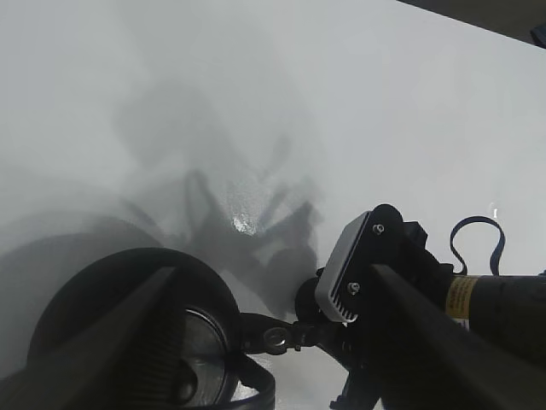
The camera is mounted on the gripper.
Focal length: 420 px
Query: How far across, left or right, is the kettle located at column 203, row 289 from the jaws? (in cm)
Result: The left/right displacement of the kettle located at column 203, row 289 relative to the tool tip is 4 centimeters left.
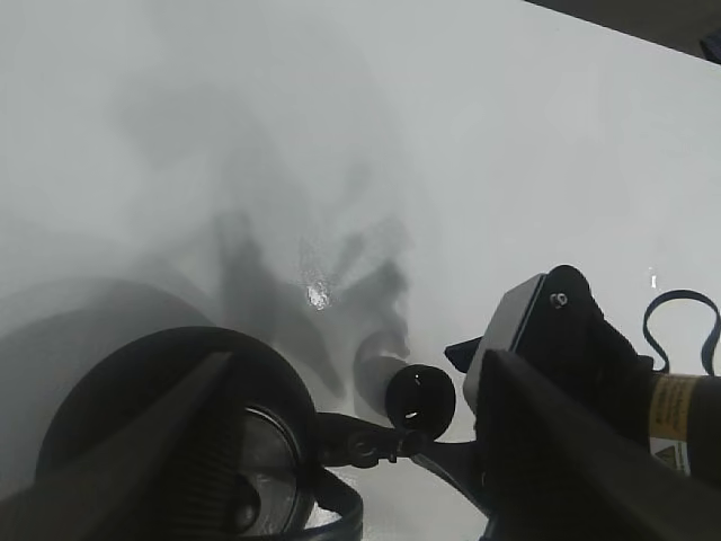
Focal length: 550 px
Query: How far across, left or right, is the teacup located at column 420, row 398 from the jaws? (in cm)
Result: The left/right displacement of the teacup located at column 420, row 398 relative to the tool tip is 5 centimeters right.
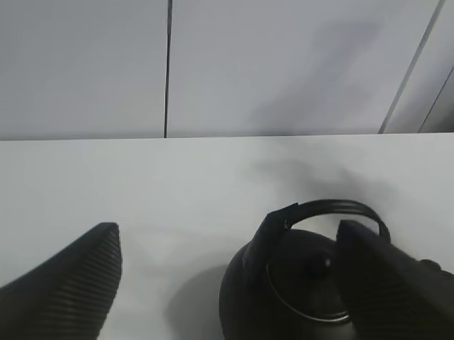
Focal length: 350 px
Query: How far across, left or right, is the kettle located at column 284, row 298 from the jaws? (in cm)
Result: The left/right displacement of the kettle located at column 284, row 298 relative to the tool tip is 4 centimeters right.
